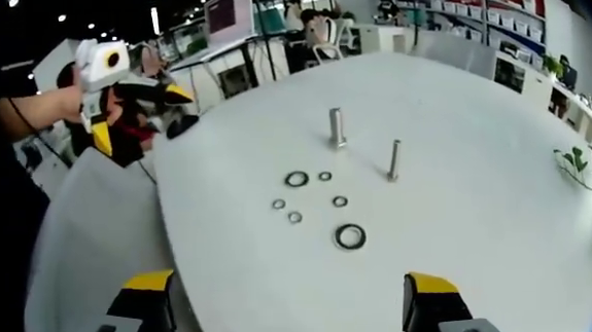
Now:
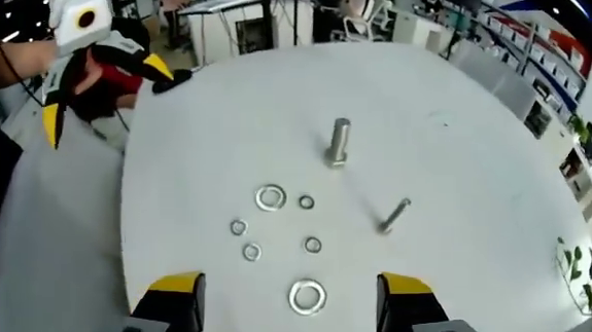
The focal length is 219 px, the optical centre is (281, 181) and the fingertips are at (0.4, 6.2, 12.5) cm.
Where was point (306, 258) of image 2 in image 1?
[338, 211]
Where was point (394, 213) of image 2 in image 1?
[393, 157]
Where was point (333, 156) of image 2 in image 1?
[336, 141]
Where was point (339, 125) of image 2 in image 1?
[333, 114]
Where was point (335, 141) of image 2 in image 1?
[333, 128]
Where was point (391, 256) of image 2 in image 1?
[405, 194]
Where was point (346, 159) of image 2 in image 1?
[347, 141]
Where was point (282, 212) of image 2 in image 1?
[308, 186]
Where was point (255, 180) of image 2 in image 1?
[279, 172]
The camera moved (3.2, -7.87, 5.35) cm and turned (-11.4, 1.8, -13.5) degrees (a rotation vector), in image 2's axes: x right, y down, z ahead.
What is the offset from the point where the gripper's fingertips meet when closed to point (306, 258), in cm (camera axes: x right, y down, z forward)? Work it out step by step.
Match in image 1: (338, 211)
Lens distortion: small
With the camera's turn undone = (338, 211) rotated by (11.4, -1.8, 13.5) degrees = (327, 179)
Parallax in y = 179 − 258 = -79 px
Pixels from centre = 179 − 181 = -2 px
Depth = (focal length × move down − pixels from centre × move ahead) / parallax = (219 × (-7.87) − (-2) × 5.35) / (-79) = (-1723.53 − (-10.7)) / (-79) = -1712.83 / (-79) = 21.7 cm
Right of the camera ≈ 2.6 cm
Down from the camera ≈ 8.0 cm
Offset = (right, down, depth) − fingertips = (2.6, 8.0, 21.7) − (0.4, 6.2, 12.5) = (2.2, 1.8, 9.2) cm
Between the fingers? no
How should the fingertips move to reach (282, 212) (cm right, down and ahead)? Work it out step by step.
Match in image 1: (308, 186)
Lens distortion: small
With the camera's turn undone = (308, 186) rotated by (11.4, -1.8, 13.5) degrees = (305, 148)
Parallax in y = 148 − 212 = -64 px
Pixels from centre = 148 − 181 = -33 px
Depth = (focal length × move down − pixels from centre × move ahead) / parallax = (219 × (-7.87) − (-33) × 5.35) / (-64) = (-1723.53 − (-176.55)) / (-64) = -1546.98 / (-64) = 24.2 cm
Right of the camera = (x − centre x) × depth / focal length = (282 − 281) × 24.2 / 219 = 0.1 cm
Down from the camera = (y − centre y) × depth / focal length = (212 − 181) × 24.2 / 219 = 3.4 cm
Offset = (right, down, depth) − fingertips = (0.1, 3.4, 24.2) − (0.4, 6.2, 12.5) = (-0.3, -2.8, 11.7) cm
Between the fingers? no
